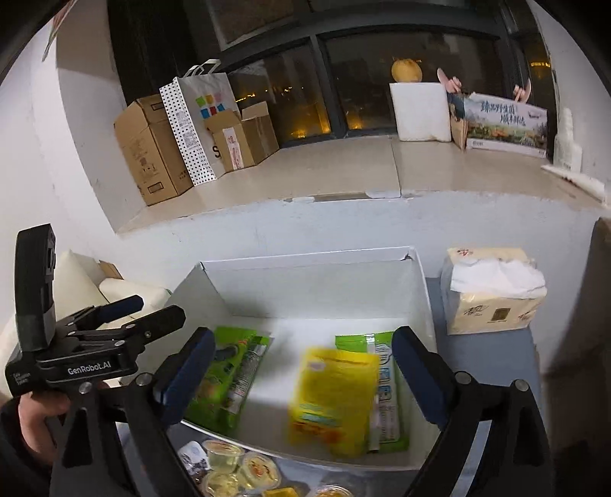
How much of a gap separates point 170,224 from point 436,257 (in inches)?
23.54

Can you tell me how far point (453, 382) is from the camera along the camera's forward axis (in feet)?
0.216

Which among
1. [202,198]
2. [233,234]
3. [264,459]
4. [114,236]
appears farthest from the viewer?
[114,236]

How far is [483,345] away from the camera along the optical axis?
221mm

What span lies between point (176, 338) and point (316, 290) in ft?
0.640

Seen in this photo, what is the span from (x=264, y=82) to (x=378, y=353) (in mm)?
967

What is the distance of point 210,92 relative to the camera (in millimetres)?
636

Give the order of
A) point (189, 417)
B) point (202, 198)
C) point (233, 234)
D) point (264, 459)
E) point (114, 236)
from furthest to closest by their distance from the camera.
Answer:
point (114, 236) → point (202, 198) → point (233, 234) → point (189, 417) → point (264, 459)

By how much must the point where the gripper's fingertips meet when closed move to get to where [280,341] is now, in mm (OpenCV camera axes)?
(-31, 72, 187)

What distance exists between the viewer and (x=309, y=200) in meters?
0.381

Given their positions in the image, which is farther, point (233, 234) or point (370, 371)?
point (233, 234)

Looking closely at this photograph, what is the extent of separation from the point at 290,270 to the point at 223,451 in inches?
9.02

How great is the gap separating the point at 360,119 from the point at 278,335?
790 mm

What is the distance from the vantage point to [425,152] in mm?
457

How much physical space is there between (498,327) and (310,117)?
2.868 feet

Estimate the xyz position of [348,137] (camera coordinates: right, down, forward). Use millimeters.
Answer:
(172, -460, 753)

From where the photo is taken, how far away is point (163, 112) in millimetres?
569

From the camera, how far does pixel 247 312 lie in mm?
363

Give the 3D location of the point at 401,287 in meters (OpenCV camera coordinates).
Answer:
(0.119, 0.027, 0.259)

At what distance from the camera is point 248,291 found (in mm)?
328

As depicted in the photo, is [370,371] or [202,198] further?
[202,198]

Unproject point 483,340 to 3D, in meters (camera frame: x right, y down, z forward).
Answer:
(0.238, 0.099, 0.227)

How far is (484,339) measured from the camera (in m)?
0.227

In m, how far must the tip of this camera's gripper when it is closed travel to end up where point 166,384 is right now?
0.080

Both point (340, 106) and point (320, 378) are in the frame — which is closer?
point (320, 378)

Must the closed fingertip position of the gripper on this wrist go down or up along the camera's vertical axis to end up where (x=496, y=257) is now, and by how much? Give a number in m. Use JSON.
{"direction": "up", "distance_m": 0.045}

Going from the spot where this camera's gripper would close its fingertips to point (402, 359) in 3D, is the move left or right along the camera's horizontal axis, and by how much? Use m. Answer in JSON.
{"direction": "right", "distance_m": 0.047}
